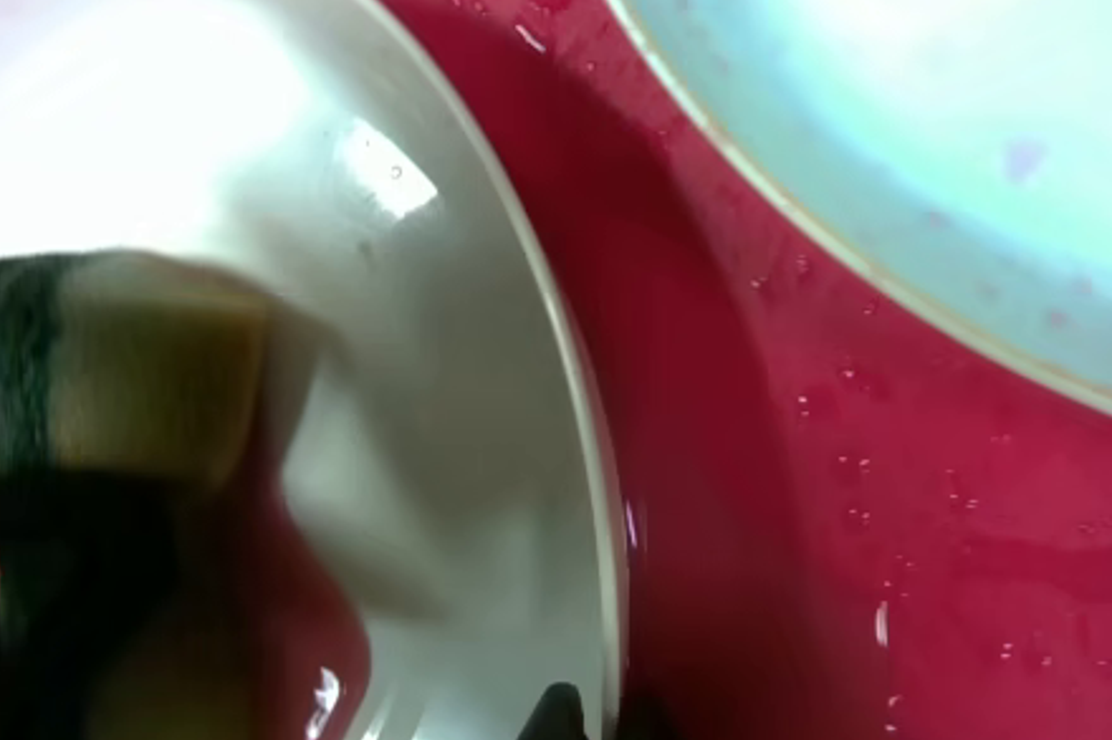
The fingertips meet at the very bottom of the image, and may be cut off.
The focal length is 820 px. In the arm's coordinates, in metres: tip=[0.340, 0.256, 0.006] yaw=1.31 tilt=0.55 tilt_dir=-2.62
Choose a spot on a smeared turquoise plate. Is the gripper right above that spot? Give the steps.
Smeared turquoise plate: at (1065, 145)
Spot straight below the gripper: (636, 686)
Error right in the picture: about 0.046 m
Error up in the picture: about 0.063 m
Picture right, in the arm's axes = (cos(yaw), sin(yaw)) = (cos(1.31), sin(1.31)) = (0.258, 0.966)
Picture up, in the arm's axes = (-sin(yaw), cos(yaw)) = (-0.966, 0.258)
Move = error right * picture right + error up * picture up = 0.046 * (0.258, 0.966) + 0.063 * (-0.966, 0.258) = (-0.049, 0.061) m
Target = tip + move = (0.340, 0.256) + (-0.049, 0.061) = (0.291, 0.317) m
Distance to move = sqrt((-0.049)^2 + 0.061^2) = 0.078 m
Lined up (within 0.02 m)? 0.078 >= 0.02, so no
